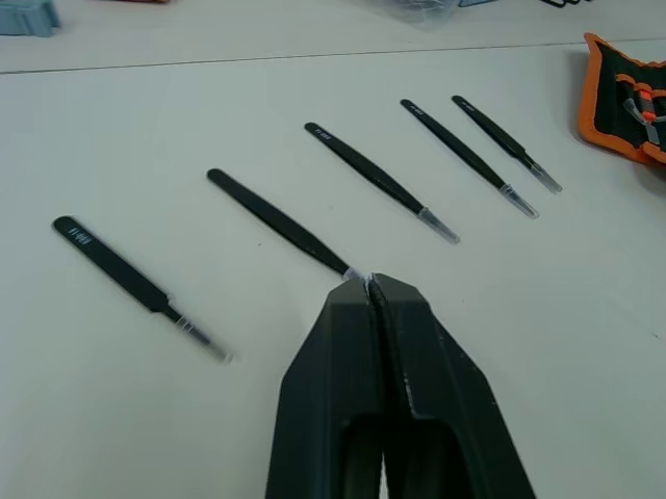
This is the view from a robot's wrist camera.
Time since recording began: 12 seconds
What's the distance between the tweezers @ <277, 219> and the spot at <480, 206>? Use inches. Round it. -> About 4 inches
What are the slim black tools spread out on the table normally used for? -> Picking up small items
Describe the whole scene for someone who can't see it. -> Five black tweezers with clear covers on their tips lie spread out on a white surface. A dark two-fingered gripper reaches in from the bottom, and part of an orange-edged case holding tools shows at the right. A few other items are partly visible along the top edge.
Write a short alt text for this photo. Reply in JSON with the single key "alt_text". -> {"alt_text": "Black tweezers with clear tip covers laid out on a white table in front of a dark robot gripper"}
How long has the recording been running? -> 12 seconds
